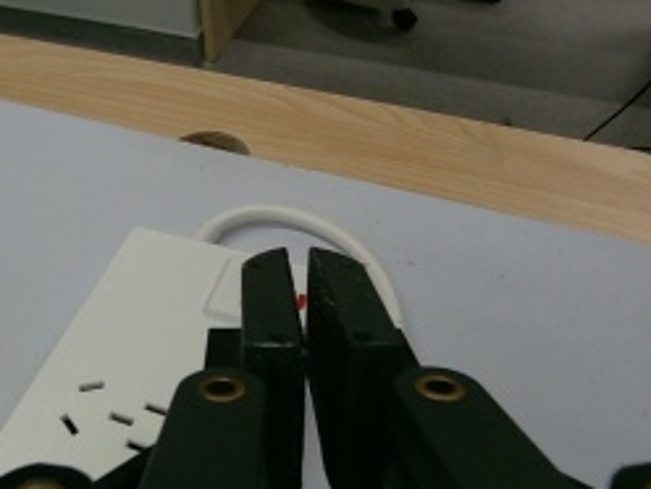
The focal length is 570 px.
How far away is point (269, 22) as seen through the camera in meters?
1.718

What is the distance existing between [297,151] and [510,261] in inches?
5.39

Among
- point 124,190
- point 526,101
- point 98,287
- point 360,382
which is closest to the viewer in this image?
point 360,382

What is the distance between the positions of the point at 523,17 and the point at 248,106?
5.624 feet

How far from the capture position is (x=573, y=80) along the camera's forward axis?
1.603m

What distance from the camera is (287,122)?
352mm

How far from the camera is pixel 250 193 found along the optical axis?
276mm

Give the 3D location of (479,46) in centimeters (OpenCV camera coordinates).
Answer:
(42.5, -55.9, 169.5)

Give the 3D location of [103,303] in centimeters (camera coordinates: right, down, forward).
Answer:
(-7.9, 2.1, 19.5)

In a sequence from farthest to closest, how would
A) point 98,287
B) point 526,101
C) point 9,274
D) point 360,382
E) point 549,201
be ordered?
1. point 526,101
2. point 549,201
3. point 9,274
4. point 98,287
5. point 360,382

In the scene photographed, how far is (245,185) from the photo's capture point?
28.0cm

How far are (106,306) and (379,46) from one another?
159.8 cm

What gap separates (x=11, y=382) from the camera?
197 millimetres

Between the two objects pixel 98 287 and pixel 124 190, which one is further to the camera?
pixel 124 190

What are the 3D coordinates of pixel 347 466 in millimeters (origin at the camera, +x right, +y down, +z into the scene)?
(3, 30, 77)

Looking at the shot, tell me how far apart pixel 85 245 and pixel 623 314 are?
0.226 meters

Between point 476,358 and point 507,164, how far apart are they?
0.152 m

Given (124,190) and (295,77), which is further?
(295,77)

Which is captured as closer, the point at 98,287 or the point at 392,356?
the point at 392,356

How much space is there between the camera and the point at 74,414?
0.166 meters

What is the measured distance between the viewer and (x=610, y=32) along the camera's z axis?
1.794m

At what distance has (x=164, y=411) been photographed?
6.70 inches

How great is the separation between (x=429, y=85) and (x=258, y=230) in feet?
4.512
